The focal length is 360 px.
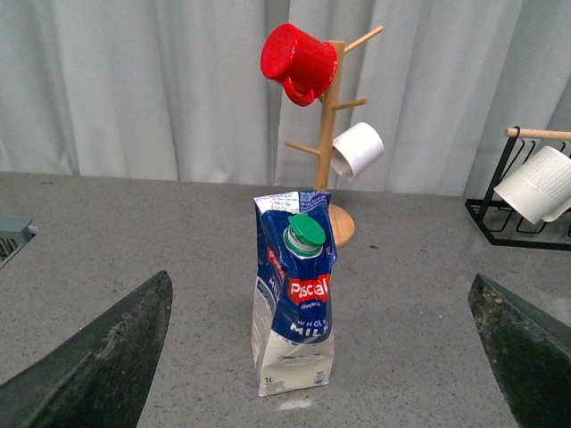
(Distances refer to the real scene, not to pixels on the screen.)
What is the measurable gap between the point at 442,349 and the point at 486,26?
0.503 m

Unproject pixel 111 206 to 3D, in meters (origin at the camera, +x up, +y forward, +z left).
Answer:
(0.024, 0.636, 0.310)

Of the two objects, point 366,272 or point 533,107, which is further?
point 533,107

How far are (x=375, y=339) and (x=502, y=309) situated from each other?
0.368 m

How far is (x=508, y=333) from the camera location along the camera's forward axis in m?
0.084

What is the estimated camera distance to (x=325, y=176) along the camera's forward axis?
1.812ft

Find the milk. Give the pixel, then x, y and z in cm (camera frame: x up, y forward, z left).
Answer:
(294, 304), at (-6.4, 26.8, -0.7)

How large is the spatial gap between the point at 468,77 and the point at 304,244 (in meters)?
0.525

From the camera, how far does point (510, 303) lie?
0.084 m

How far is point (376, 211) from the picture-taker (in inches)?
26.37

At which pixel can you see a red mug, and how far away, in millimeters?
(299, 61), 402 millimeters

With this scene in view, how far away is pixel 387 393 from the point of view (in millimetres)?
371

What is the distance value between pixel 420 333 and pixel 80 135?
681mm

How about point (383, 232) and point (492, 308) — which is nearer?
point (492, 308)

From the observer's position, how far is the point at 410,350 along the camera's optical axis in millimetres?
417

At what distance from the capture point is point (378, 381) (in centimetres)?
38.2

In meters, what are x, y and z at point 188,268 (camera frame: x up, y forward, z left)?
(-0.071, 0.513, 0.139)

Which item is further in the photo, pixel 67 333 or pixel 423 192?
pixel 423 192

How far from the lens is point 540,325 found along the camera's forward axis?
7.6cm
